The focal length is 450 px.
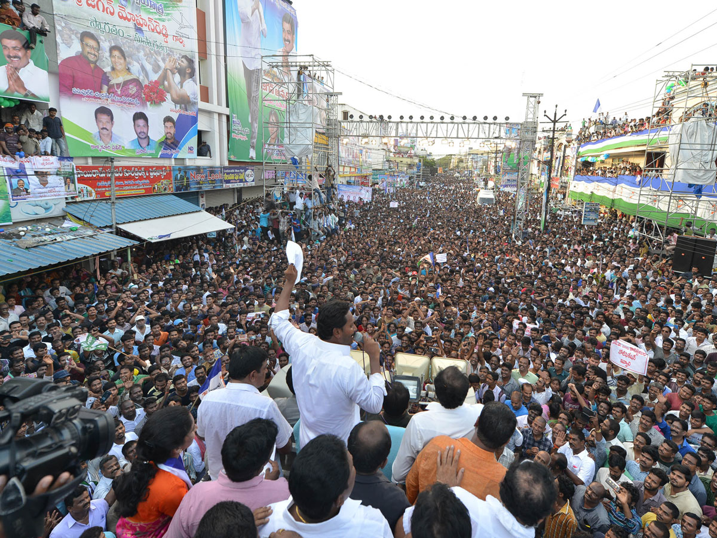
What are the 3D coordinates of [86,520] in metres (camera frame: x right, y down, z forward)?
(-1.87, 1.73, 3.12)

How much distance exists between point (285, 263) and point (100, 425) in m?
11.8

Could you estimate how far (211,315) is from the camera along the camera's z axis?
305 inches

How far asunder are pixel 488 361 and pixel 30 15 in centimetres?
1309

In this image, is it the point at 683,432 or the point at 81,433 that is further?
the point at 683,432

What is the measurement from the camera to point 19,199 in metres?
10.3

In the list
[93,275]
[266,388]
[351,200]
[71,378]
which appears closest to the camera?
[266,388]

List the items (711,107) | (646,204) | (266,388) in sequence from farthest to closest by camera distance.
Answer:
(646,204), (711,107), (266,388)

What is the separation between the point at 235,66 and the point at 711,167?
862 inches

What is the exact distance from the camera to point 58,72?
12609 millimetres

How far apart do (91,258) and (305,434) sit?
11.6 metres

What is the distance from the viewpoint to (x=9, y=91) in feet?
34.0

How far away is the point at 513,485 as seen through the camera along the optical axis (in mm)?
1876

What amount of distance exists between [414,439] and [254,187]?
89.1ft

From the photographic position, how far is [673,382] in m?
5.66

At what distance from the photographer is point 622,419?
15.8 ft

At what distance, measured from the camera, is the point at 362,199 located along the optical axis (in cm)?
2822

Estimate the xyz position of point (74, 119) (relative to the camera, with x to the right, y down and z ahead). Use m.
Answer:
(-8.32, -4.38, 13.23)

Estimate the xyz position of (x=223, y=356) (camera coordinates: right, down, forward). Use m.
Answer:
(-1.70, 1.10, 5.68)

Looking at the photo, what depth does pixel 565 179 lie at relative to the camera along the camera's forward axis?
1746 inches

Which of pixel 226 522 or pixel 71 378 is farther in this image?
pixel 71 378

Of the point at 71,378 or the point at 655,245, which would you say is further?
the point at 655,245

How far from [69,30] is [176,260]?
23.2ft
